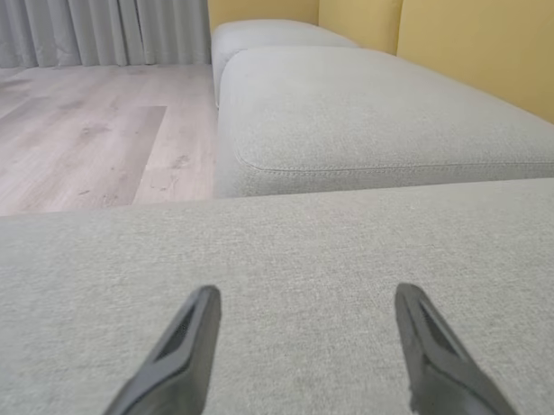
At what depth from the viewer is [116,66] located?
3.44m

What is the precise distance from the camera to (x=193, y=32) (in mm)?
3508

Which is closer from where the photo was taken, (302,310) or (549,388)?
(549,388)

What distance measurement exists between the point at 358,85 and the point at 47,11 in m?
3.25

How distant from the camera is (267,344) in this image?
0.20 meters

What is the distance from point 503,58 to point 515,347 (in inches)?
37.65

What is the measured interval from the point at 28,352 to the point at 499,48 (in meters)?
1.08

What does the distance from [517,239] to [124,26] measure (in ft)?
11.96

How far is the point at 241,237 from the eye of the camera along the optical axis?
0.976 feet

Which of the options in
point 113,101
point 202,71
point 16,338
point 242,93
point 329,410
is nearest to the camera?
point 329,410

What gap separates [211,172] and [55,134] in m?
0.79

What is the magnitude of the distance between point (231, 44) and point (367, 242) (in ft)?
5.36

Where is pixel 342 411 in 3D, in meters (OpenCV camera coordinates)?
(0.026, 0.081, 0.164)

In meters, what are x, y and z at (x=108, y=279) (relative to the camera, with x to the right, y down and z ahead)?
(-0.096, 0.042, 0.254)

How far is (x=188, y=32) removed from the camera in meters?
3.50

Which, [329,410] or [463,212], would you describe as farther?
[463,212]

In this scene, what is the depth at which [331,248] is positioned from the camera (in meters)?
0.28

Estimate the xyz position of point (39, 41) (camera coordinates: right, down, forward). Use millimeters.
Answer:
(-1700, -1181, 3387)

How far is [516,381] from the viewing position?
0.17m

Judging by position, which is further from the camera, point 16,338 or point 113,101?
point 113,101

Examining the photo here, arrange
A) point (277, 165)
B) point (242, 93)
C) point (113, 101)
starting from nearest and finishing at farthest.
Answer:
point (277, 165) < point (242, 93) < point (113, 101)

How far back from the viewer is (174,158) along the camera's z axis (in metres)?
1.61

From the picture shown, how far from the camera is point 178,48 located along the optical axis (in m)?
3.53
